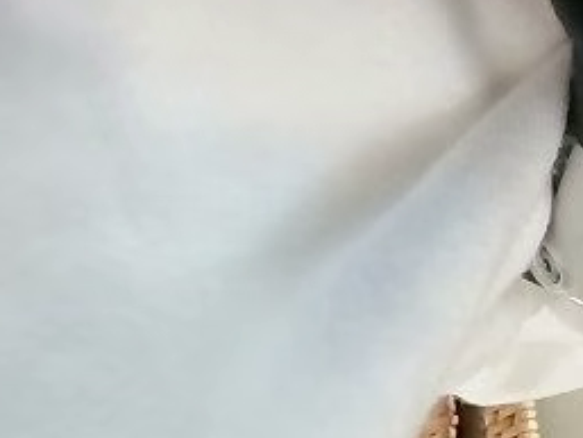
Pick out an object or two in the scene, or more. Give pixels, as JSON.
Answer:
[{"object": "white cloth", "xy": [55, 159]}]

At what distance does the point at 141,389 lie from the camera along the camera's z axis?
92 millimetres

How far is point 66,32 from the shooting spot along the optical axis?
0.09m

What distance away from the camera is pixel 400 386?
8.7 centimetres

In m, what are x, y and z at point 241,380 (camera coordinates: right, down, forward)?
(-0.006, 0.019, 0.090)

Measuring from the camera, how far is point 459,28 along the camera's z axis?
0.251 ft

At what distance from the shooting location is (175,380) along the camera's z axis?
9.1cm

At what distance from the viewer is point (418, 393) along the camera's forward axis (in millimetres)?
87

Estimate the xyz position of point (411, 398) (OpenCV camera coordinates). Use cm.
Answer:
(1.5, 2.1, 8.7)

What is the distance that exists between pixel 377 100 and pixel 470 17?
1.4 cm

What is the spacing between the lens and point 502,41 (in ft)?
0.25

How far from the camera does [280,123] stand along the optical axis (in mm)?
84
